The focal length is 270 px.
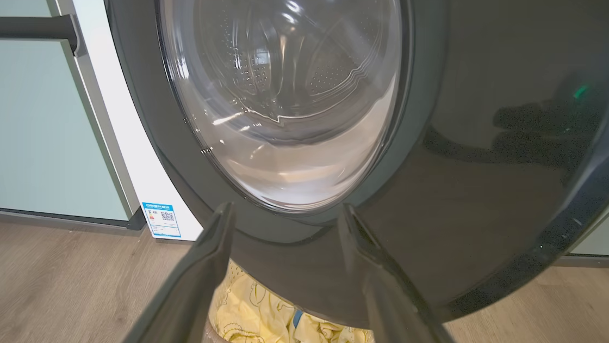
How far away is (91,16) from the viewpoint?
335 mm

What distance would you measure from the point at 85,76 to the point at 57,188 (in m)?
0.292

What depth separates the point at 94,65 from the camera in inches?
14.96

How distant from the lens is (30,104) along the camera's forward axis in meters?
0.407

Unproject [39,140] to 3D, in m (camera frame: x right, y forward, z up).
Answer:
(-0.490, 0.450, 0.058)

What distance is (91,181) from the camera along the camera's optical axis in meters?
0.515

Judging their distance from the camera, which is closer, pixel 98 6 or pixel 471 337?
pixel 98 6

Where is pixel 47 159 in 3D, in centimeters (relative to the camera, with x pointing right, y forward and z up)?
(-50.2, 47.8, 2.4)

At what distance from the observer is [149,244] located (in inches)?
25.63

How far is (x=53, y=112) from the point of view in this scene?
418 mm

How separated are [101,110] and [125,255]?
0.378 m

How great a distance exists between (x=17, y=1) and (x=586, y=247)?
1240 mm

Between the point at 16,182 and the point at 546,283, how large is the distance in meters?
1.288

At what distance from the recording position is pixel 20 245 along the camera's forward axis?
60.8cm

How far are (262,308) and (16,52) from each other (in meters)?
0.567

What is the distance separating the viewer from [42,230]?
0.653m

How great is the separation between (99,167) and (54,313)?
0.323 meters

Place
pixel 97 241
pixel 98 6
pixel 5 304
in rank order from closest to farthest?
pixel 98 6, pixel 5 304, pixel 97 241

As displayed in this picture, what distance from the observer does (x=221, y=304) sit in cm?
47.8

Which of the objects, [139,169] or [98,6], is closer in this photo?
[98,6]

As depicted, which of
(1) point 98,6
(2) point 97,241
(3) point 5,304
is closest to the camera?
(1) point 98,6

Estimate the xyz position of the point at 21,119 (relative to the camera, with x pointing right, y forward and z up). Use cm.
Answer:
(-49.9, 42.4, 9.3)

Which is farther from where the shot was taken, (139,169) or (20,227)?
(20,227)
